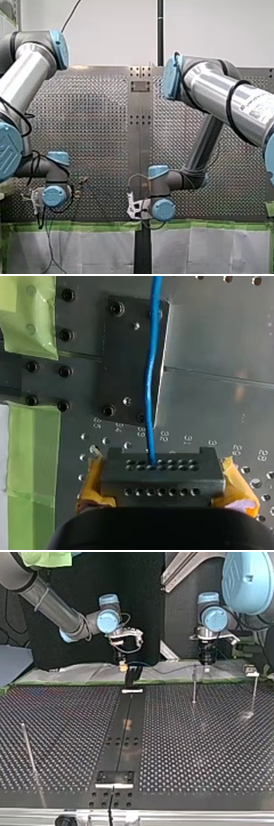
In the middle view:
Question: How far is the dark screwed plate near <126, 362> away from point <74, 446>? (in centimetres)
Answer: 9.2

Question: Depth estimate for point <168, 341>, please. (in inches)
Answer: 10.4

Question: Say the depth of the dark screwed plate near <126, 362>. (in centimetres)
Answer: 27.5

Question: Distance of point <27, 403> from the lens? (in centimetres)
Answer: 30.8

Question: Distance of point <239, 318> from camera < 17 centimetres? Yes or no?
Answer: No

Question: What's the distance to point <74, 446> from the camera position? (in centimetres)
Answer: 31.1

